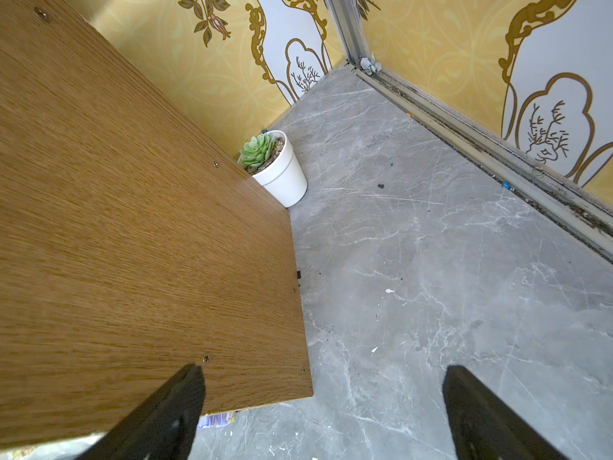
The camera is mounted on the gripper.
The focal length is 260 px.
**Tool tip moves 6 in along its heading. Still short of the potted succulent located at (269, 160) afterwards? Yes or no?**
yes

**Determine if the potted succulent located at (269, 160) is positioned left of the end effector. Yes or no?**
yes

